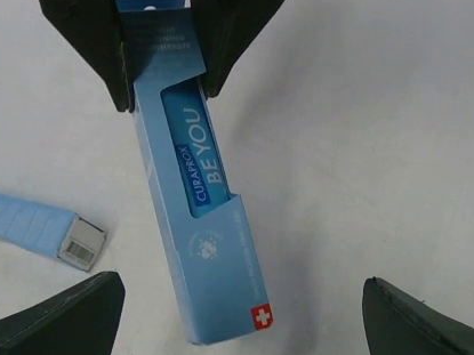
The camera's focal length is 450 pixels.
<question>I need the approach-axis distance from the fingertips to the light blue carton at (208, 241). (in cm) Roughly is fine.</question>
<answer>4</answer>
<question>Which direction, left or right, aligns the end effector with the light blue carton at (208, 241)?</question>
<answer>left</answer>
